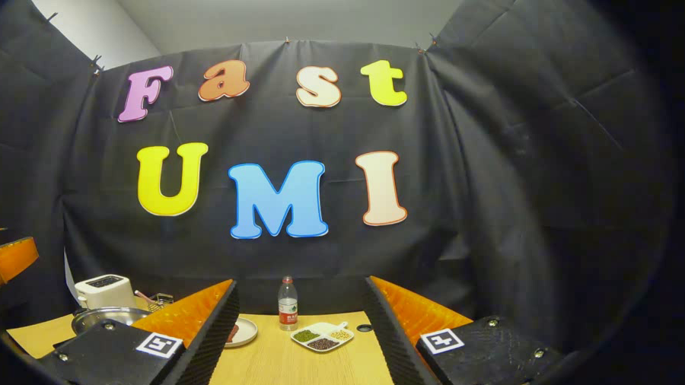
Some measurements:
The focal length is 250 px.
**Which is nearer to the camera, would you say: the surface at [408, 230] or the divided dish seen at [323, 337]?**
Of the surface at [408, 230] and the divided dish seen at [323, 337], the shallower in depth is the divided dish seen at [323, 337].

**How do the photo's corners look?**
Dark, from lens vignetting

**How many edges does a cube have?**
A cube has twelve edges.

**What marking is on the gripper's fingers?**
Black-and-white square tags

**Judge whether the bottle seen at [288, 303] lies more than 1.5 metres away from the camera.**
No.

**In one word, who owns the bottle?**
Unknown

**Looking from the camera, how much further away is the surface at [167, 285] than the white toaster seen at [105, 290]?**
The distance from the camera to the surface at [167, 285] exceeds that to the white toaster seen at [105, 290] by 0.299 metres.

